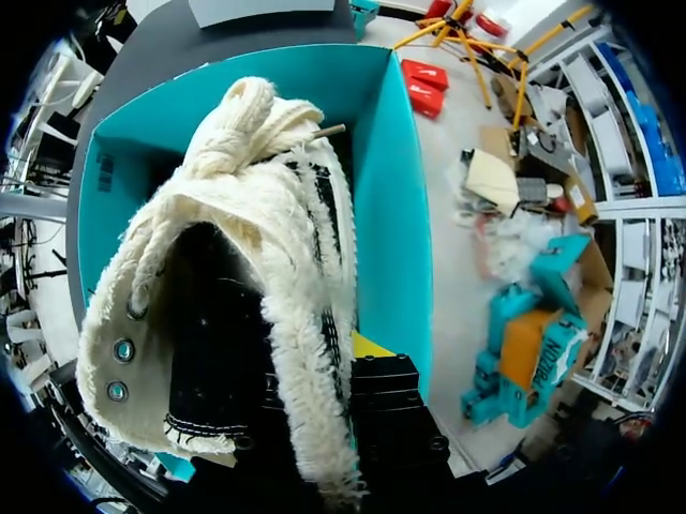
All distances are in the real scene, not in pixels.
The direct distance between pixel [481, 81] and pixel [468, 283] works out to 138.9 centimetres.
The vector from pixel [460, 269] to pixel [370, 157] has a length of 106.2 centimetres.
Pixel [414, 308] and pixel [447, 81] are 148.2 centimetres apart.
From the viewpoint of this photo, pixel [292, 84] is 14.6 centimetres away.
Out of pixel [414, 308] and pixel [468, 283], the one further from the camera is pixel [468, 283].
Relative to the camera, pixel [447, 81] is deeper than pixel [370, 157] by 78.2 centimetres.
